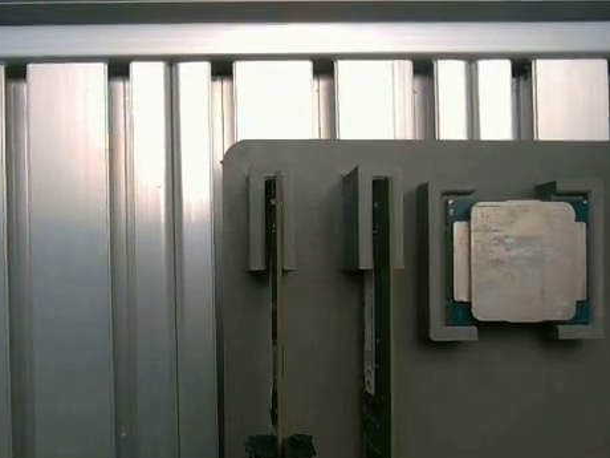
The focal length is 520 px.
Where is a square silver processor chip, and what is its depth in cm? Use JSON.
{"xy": [521, 263], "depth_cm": 18.4}
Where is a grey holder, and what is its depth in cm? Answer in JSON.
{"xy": [318, 345], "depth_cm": 19.6}
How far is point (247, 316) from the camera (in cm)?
19.7
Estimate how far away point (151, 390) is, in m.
0.201
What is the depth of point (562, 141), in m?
0.200
